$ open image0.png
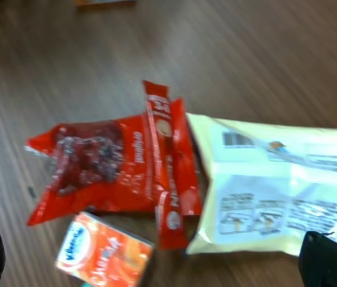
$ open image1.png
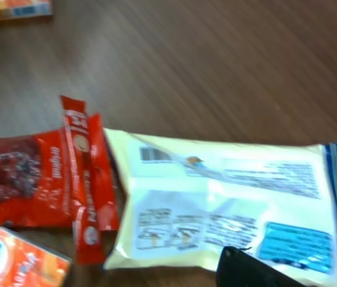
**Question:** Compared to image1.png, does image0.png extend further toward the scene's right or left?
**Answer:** Left

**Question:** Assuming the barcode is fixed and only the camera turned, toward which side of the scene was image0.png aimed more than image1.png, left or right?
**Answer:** Left

